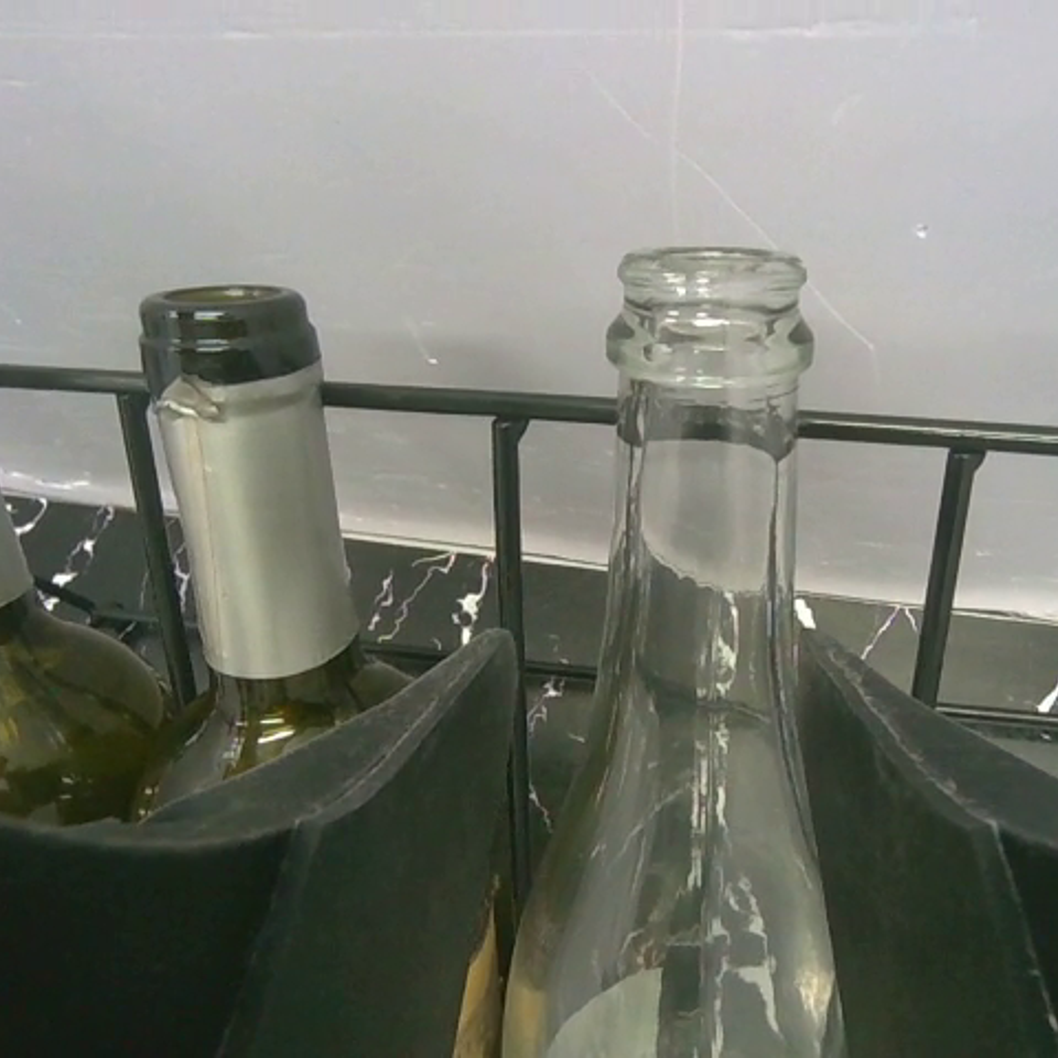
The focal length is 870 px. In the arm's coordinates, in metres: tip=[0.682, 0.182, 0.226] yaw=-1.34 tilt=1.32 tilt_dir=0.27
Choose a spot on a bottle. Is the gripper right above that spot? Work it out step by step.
Bottle: at (673, 931)
Where the gripper would land: (653, 652)
Gap right in the picture ~ 0.000 m
Gap up in the picture ~ -0.043 m
Picture right, in the arm's axes = (cos(yaw), sin(yaw)) = (cos(-1.34), sin(-1.34)) = (0.229, -0.973)
Picture up, in the arm's axes = (-sin(yaw), cos(yaw)) = (0.973, 0.229)
Move = gap right * picture right + gap up * picture up = 0.000 * (0.229, -0.973) + (-0.043) * (0.973, 0.229) = (-0.042, -0.010) m
New position = tip + move = (0.682, 0.182) + (-0.042, -0.010) = (0.640, 0.172) m
Length of the move = sqrt((-0.042)**2 + (-0.010)**2) = 0.043 m
Lined up (within 0.02 m)? 0.043 >= 0.02, so no
